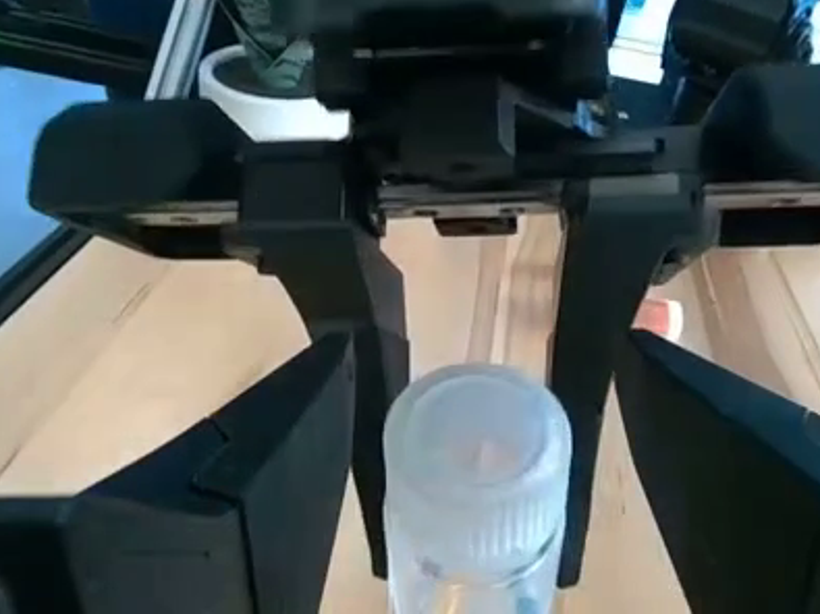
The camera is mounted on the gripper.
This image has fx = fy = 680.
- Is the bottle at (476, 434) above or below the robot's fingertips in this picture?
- Below.
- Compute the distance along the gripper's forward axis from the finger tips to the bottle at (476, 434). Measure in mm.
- 7 millimetres.
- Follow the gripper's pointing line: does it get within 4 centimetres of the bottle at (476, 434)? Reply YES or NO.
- YES.
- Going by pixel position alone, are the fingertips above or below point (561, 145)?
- Below.
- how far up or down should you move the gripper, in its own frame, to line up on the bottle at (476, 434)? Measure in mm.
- Down: 20 millimetres.
